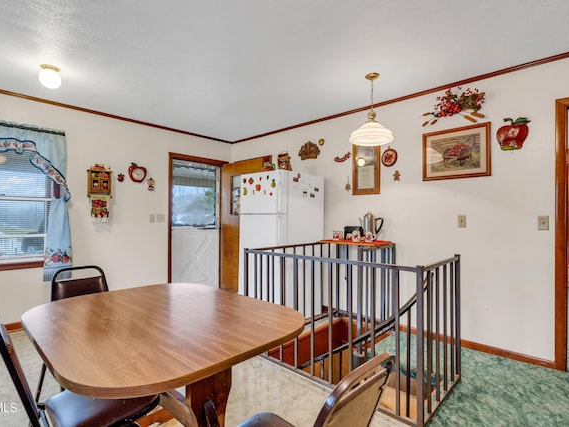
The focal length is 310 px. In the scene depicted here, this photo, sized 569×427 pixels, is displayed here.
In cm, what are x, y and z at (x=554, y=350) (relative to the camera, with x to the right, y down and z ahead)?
(207, 105, 235)

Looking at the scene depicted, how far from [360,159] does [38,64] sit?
3.10 metres

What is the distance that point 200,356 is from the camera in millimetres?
942

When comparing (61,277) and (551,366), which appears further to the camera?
(61,277)

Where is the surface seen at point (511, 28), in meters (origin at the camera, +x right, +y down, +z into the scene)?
(1.50, -1.22, 2.03)

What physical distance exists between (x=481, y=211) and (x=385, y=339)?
1.50 m

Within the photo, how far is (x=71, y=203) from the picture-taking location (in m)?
3.42

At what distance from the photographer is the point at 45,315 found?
1.32m

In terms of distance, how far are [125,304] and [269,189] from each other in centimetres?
221

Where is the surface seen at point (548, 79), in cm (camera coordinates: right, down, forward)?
(208, -106, 241)

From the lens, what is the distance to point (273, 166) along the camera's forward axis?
3.74 meters

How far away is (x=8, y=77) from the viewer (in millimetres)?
2753

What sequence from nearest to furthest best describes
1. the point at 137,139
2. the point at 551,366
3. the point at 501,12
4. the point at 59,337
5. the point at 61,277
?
1. the point at 59,337
2. the point at 501,12
3. the point at 551,366
4. the point at 61,277
5. the point at 137,139

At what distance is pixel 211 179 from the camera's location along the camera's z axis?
5084mm

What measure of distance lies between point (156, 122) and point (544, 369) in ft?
15.4

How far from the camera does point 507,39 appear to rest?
215 cm

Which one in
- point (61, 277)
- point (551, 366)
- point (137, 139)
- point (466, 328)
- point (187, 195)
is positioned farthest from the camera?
point (187, 195)

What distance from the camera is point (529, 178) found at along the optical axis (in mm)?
2491

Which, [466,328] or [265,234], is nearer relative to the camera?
[466,328]

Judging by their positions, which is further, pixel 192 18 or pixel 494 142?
pixel 494 142

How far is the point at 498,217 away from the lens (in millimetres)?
2628

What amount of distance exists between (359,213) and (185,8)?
255 centimetres

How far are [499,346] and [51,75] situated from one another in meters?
4.32
